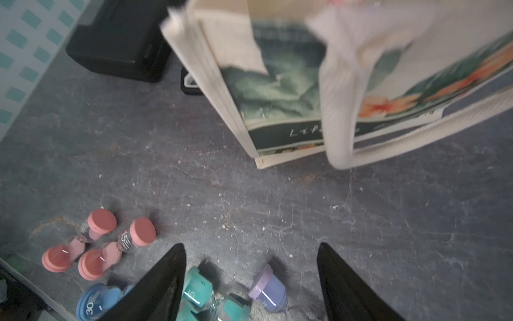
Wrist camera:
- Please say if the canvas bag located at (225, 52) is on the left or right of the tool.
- Left for the canvas bag located at (225, 52).
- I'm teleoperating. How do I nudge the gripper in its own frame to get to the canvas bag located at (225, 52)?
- It's 0.6 in to the left, 3.6 in up and 1.4 in forward.
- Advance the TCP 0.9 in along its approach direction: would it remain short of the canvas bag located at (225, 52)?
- Yes.
